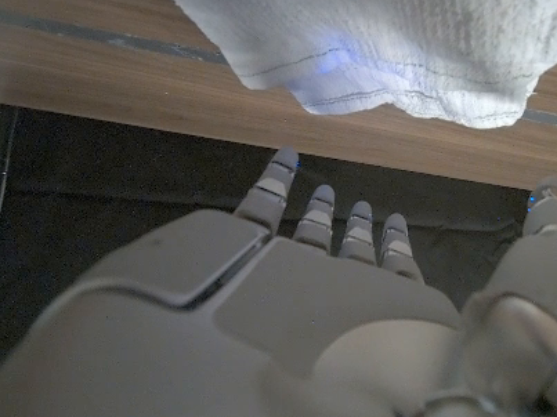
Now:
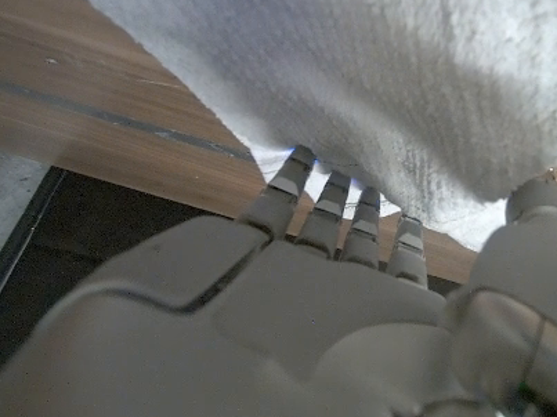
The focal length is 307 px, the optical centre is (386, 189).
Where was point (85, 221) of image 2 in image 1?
[57, 159]
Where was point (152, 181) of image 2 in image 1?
[118, 106]
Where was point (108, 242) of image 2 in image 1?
[89, 177]
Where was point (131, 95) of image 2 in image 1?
out of view
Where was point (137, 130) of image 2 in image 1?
[86, 40]
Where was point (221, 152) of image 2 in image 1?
[188, 56]
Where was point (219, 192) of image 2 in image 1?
[193, 109]
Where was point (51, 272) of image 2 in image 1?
[40, 213]
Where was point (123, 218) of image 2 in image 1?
[98, 152]
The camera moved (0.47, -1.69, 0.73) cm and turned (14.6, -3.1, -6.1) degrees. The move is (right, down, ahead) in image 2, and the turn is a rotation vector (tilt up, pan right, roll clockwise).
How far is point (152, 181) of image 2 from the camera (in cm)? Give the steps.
In image 1: (118, 106)
Lens distortion: small, but non-square pixels can throw off triangulation
Estimated depth ≈ 38.7 cm
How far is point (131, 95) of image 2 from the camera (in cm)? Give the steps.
In image 1: out of view, so can't triangulate
Estimated depth ≈ 20.0 cm
